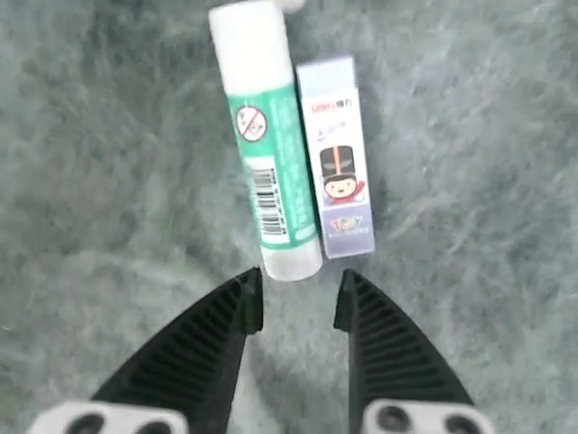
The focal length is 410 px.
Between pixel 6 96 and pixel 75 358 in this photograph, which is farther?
pixel 75 358

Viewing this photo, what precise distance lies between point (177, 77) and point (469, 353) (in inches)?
5.81

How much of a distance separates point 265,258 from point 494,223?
0.082 metres

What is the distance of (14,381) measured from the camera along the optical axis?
0.163m

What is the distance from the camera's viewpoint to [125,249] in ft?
0.475

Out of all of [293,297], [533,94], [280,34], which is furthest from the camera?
[293,297]

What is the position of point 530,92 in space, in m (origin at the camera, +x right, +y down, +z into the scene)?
(0.074, -0.040, 0.130)

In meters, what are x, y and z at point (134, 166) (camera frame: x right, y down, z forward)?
(-0.054, -0.017, 0.136)

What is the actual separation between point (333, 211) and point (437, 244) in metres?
0.045

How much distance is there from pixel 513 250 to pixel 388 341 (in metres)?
0.076

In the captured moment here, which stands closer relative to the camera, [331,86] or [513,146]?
[331,86]

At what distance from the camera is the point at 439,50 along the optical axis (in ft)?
0.412

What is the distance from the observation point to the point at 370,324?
0.105 m

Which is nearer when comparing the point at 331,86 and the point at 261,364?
the point at 331,86

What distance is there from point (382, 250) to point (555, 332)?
0.260 feet

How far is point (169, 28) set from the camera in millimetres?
123

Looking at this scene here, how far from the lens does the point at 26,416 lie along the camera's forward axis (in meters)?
0.169

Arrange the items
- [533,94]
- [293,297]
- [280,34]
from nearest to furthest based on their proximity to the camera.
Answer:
[280,34]
[533,94]
[293,297]

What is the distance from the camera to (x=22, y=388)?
0.539 ft

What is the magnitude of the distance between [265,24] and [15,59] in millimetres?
81

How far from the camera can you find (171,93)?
128mm

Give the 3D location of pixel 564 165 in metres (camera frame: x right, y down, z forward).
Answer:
(0.090, -0.018, 0.138)

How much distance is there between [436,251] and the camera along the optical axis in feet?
0.483
